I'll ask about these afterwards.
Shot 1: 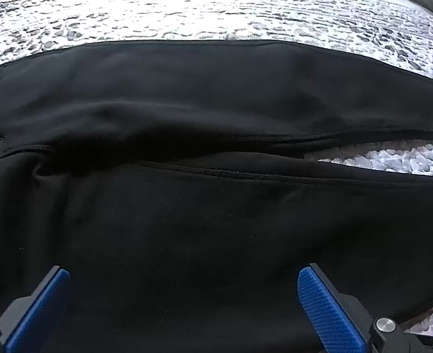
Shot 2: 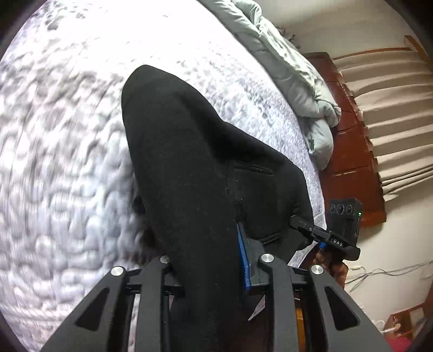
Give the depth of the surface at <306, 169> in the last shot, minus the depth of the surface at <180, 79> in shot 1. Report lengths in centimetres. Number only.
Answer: 44.9
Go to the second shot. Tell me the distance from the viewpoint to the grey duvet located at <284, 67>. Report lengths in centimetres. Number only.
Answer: 66.9
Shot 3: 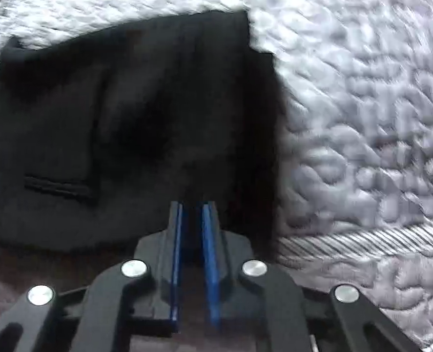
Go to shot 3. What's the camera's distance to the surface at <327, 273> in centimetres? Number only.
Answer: 18.0
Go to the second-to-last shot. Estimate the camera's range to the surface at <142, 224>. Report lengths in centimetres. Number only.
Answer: 13.9
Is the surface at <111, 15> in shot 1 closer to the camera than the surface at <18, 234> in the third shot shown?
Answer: no
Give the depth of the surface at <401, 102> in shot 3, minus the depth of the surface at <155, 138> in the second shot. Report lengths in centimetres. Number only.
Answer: 10.2
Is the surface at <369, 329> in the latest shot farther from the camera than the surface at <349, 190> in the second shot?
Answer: no
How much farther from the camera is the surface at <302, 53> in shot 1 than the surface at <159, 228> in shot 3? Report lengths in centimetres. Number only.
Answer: 14.8
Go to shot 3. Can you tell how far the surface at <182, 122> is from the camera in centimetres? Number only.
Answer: 17.8
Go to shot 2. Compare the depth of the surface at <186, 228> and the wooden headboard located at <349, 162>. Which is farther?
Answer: wooden headboard located at <349, 162>
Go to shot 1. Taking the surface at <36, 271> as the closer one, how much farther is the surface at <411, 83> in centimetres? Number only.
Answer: 15.6
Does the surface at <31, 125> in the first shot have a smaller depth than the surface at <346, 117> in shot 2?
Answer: yes
